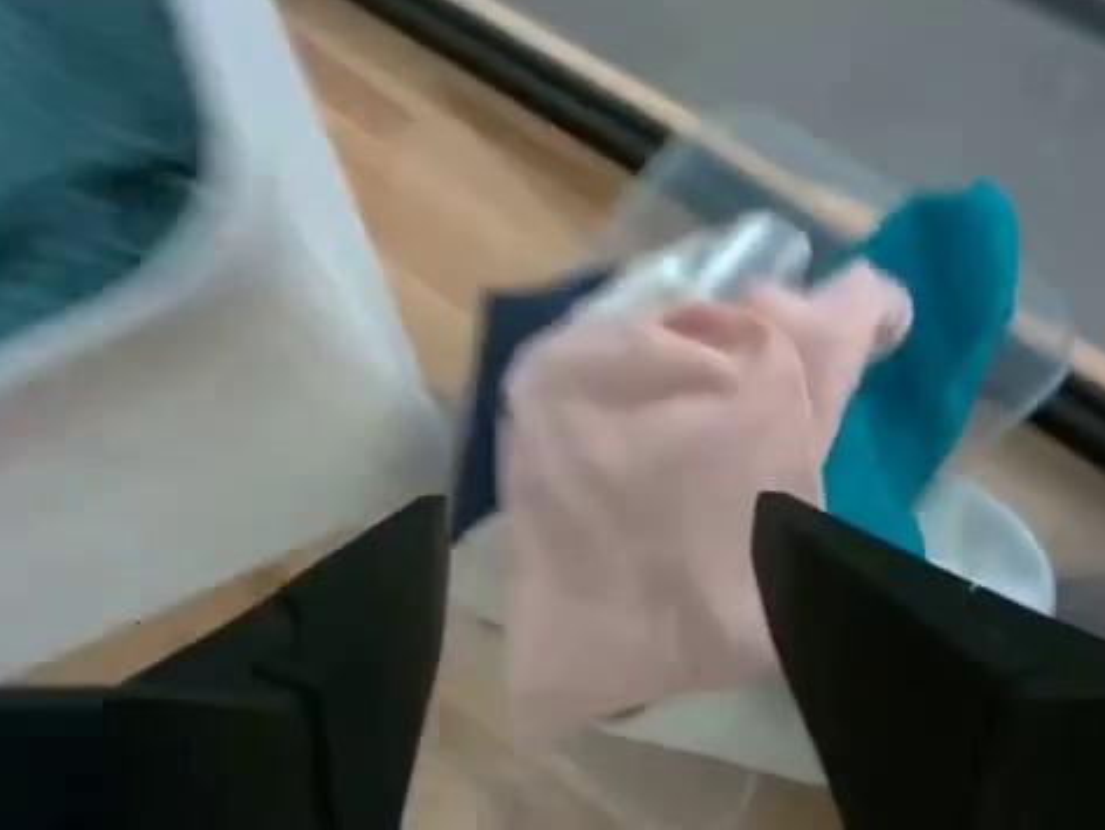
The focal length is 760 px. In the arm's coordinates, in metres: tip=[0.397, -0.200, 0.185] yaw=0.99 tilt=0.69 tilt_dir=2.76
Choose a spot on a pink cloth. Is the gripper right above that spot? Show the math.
Pink cloth: pixel (669, 478)
Spot straight below the gripper: (642, 585)
Gap right in the image ≈ 0.008 m
Gap up in the image ≈ 0.023 m
Image right, in the arm's axes = (cos(yaw), sin(yaw)) = (cos(0.99), sin(0.99)) = (0.549, 0.836)
Image up, in the arm's axes = (-sin(yaw), cos(yaw)) = (-0.836, 0.549)
Move = gap right * image right + gap up * image up = 0.008 * (0.549, 0.836) + 0.023 * (-0.836, 0.549) = (-0.015, 0.019) m
Target = tip + move = (0.397, -0.200) + (-0.015, 0.019) = (0.382, -0.181) m
Distance to move = sqrt((-0.015)^2 + 0.019^2) = 0.024 m
Lined up (within 0.02 m)? 0.024 >= 0.02, so no
